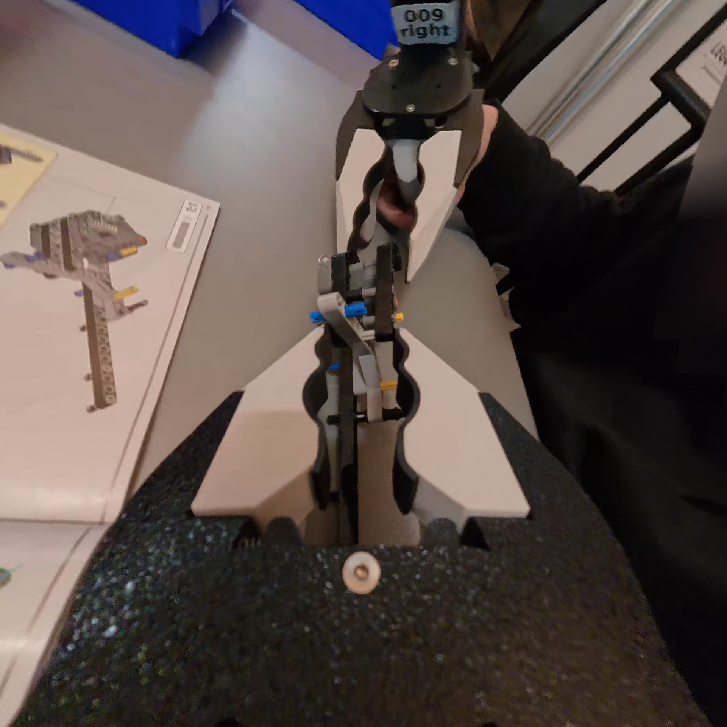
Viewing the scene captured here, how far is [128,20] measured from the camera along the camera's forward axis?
23.9 centimetres

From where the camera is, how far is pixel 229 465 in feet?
0.24

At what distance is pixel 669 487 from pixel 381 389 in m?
0.19

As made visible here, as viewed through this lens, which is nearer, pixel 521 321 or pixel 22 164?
pixel 22 164

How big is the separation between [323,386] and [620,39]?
4.40 meters

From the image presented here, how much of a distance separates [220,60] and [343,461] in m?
0.38

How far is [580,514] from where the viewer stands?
0.06m

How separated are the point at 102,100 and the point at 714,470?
0.45m

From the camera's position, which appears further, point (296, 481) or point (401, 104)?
point (401, 104)

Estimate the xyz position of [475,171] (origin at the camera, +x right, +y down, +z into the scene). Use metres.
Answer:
(0.106, -0.182, 0.289)

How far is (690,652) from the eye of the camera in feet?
0.55

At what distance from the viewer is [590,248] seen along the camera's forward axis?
1.025 ft

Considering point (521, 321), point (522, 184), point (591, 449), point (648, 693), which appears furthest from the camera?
point (521, 321)

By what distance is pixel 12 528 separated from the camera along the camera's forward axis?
10.0cm

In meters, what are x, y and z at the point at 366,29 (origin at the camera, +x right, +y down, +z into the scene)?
(0.005, -0.500, 0.457)

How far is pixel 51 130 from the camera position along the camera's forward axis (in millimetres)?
181

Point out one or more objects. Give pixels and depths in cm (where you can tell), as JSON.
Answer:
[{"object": "lego assembly", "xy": [364, 299]}, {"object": "open instruction booklet", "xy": [98, 314], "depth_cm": 15.0}, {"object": "table", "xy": [255, 157], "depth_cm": 25.2}]

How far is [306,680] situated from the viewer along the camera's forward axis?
0.130 feet
